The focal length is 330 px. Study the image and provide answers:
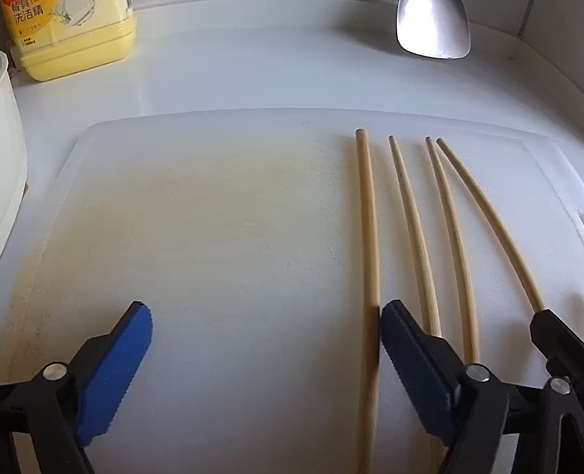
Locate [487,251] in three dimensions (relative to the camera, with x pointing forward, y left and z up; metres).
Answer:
(0.145, -0.099, -0.009)

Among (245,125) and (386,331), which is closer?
(386,331)

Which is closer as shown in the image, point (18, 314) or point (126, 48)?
point (18, 314)

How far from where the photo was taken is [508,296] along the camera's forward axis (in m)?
0.131

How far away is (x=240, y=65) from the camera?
0.831 feet

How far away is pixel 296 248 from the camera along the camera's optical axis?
140 millimetres

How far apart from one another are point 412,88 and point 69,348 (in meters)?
0.302

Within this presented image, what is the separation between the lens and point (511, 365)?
0.366 ft

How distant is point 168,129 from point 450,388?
19.3 centimetres

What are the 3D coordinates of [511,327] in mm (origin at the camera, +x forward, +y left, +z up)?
(122, -101, -43)

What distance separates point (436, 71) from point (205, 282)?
0.305 meters

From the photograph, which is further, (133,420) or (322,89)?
(322,89)

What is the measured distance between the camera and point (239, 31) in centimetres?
30.8

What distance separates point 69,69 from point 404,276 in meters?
0.353

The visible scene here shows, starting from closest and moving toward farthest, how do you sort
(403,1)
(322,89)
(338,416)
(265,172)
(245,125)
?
(338,416), (265,172), (245,125), (322,89), (403,1)

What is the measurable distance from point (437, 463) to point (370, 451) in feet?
0.089

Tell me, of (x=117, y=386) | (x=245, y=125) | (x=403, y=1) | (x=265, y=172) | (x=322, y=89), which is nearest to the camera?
(x=117, y=386)

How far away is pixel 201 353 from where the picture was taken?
0.112 meters

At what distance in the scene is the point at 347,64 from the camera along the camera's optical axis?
10.56 inches

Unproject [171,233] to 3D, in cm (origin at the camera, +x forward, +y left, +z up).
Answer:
(14.0, 5.4, 0.1)

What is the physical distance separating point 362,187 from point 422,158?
51 mm

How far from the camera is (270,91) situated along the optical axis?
22.9cm

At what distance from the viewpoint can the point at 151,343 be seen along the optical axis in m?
0.111
